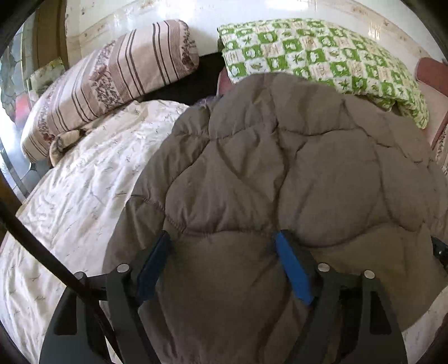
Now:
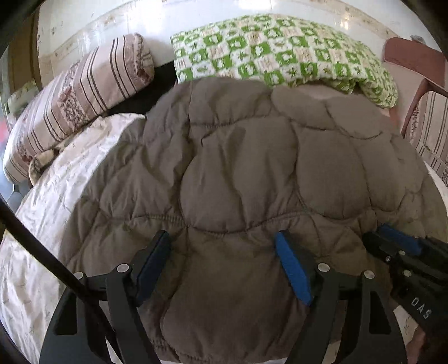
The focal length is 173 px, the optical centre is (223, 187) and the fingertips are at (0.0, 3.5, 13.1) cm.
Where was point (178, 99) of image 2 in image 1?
[257, 95]
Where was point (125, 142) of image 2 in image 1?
[184, 134]
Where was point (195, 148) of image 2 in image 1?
[289, 159]
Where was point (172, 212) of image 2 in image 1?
[269, 228]
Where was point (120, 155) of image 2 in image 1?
[183, 149]
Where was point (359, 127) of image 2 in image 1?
[410, 149]
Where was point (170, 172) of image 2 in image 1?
[269, 183]
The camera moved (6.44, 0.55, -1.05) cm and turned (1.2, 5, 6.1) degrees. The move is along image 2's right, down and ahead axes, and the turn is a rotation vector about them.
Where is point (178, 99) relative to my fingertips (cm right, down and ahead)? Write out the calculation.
In image 1: (257, 95)
Lens distortion: too large to triangulate
Depth ≈ 17.6 cm
Right of the camera ≈ -5.1 cm
Down from the camera ≈ -10.2 cm
Offset = (right, down, depth) − fingertips = (-5.1, -10.2, 17.6) − (0.0, 3.5, 13.1) = (-5.1, -13.7, 4.5) cm
If I closed now, would that point be between the fingertips? no
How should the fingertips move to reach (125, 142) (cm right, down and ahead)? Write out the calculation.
In image 1: (184, 134)
Lens distortion: too large to triangulate
Depth ≈ 18.8 cm
Right of the camera ≈ -12.3 cm
Down from the camera ≈ -5.6 cm
Offset = (right, down, depth) − fingertips = (-12.3, -5.6, 18.8) − (0.0, 3.5, 13.1) = (-12.3, -9.1, 5.7) cm
If I closed now, would that point be between the fingertips? no
